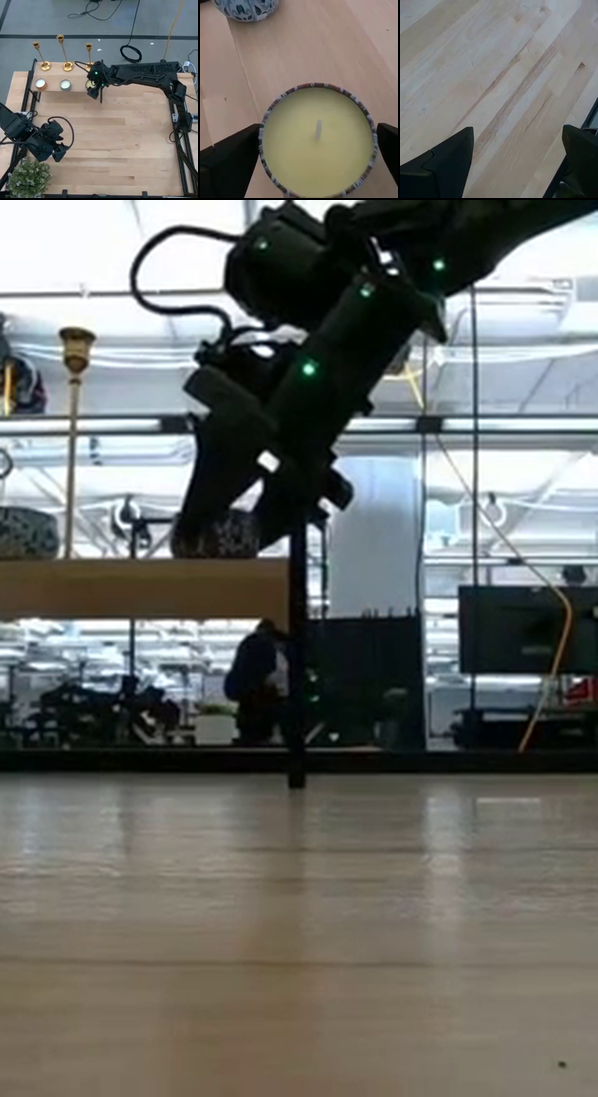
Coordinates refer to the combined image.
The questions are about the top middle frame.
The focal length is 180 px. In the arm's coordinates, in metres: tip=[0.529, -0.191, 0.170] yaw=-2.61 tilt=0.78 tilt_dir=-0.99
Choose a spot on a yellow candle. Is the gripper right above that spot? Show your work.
Yellow candle: at (316, 139)
Going straight down, the gripper lands at: (318, 130)
Error right in the picture ≈ -0.002 m
Error up in the picture ≈ -0.009 m
Picture right, in the arm's axes = (cos(yaw), sin(yaw)) = (cos(-2.61), sin(-2.61)) = (-0.862, -0.507)
Picture up, in the arm's axes = (-sin(yaw), cos(yaw)) = (0.507, -0.862)
Move = error right * picture right + error up * picture up = -0.002 * (-0.862, -0.507) + (-0.009) * (0.507, -0.862) = (-0.003, 0.009) m
Goal = tip + move = (0.529, -0.191) + (-0.003, 0.009) = (0.526, -0.182) m
Distance to move = sqrt((-0.003)^2 + 0.009^2) = 0.009 m
Lined up (within 0.02 m)? 0.009 < 0.02, so yes
